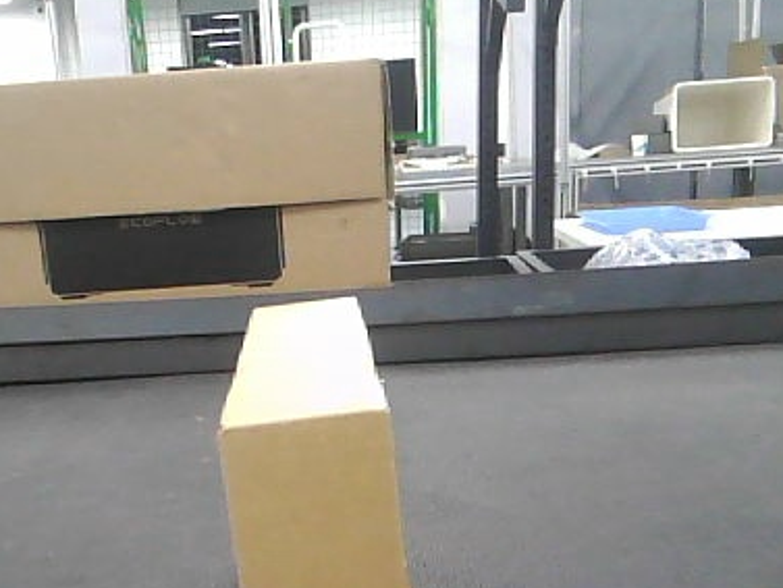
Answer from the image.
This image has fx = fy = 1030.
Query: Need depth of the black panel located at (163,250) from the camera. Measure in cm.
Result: About 104.7 centimeters from the camera.
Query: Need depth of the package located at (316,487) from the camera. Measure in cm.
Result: About 30.5 centimeters from the camera.
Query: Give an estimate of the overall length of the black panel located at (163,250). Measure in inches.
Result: My estimate is 9.5 inches.
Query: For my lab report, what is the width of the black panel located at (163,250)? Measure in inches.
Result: That'd be about 2.8 inches.
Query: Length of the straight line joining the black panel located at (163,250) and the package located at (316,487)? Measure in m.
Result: Estimated: 0.780 meters.
